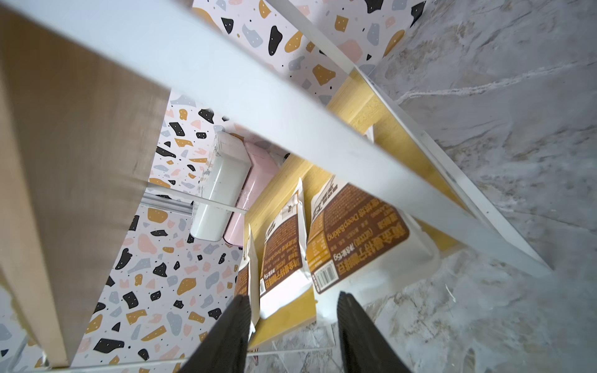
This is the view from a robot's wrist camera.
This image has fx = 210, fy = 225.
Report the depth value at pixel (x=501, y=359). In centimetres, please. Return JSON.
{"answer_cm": 19.2}
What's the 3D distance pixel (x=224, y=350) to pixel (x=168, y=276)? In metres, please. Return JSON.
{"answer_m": 0.755}
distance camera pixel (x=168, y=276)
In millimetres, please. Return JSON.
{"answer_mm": 674}
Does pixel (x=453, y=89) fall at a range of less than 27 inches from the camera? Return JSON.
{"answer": true}
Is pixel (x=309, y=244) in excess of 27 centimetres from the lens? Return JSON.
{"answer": false}
